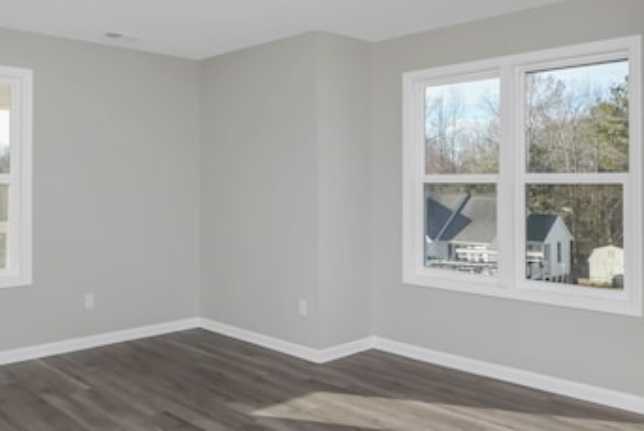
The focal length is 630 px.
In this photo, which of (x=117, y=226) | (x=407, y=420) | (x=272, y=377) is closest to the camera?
(x=407, y=420)

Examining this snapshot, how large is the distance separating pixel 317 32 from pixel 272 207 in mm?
1439

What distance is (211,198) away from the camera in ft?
19.0

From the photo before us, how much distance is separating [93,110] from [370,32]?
2.34 meters

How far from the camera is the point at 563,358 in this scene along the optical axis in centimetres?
428

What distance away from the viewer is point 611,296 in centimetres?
412

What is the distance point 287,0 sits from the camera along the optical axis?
4.02m

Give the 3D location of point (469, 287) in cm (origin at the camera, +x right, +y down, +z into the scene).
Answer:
(105, 51, 475)

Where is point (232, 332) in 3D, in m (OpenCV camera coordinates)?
(-0.80, 1.03, 5.60)

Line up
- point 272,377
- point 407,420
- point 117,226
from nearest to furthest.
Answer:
point 407,420
point 272,377
point 117,226

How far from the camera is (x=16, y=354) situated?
4671 mm

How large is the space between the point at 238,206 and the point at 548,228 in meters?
2.51

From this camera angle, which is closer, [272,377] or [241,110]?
[272,377]

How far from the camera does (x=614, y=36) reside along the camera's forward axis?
157 inches

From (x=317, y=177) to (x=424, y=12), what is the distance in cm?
141

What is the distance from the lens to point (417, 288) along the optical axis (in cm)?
505

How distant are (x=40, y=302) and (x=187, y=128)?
2014 millimetres

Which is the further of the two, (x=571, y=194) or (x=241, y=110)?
(x=241, y=110)

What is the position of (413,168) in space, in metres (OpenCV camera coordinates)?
(0.71, -0.38, 5.10)

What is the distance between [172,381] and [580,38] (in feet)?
11.4

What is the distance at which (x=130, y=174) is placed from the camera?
537 cm

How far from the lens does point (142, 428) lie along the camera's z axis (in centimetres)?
350

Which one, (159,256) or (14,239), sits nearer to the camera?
(14,239)
